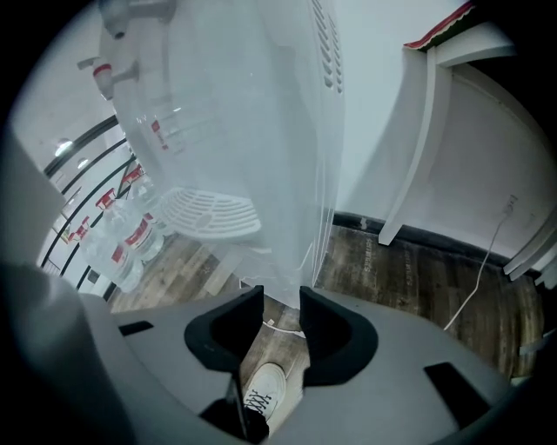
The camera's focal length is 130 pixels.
Going by depth from the camera, is the surface at (x=207, y=143) the nearer one relative to the surface at (x=208, y=191)? (Y/N)
Y
Find the depth of the surface at (x=169, y=299). Answer in centimeters. A rough figure will do.
51 cm
Is the surface at (x=191, y=163) nearer to the camera than the surface at (x=372, y=133), or the other way round?
The surface at (x=191, y=163)
Distance from the surface at (x=208, y=191) to the surface at (x=191, y=163)? Answer in centimeters. A rough figure will do.
4 cm
Report the depth value at the surface at (x=201, y=277). Answer in centimeters. A rough figure will do.
58 cm
the depth at the surface at (x=164, y=292)? Answer in centimeters. A rough figure will do.
54 cm
What's the length of the vector from the surface at (x=207, y=143) to the surface at (x=201, y=277)? Answer in centimeters. A rough figure will do.
67 cm
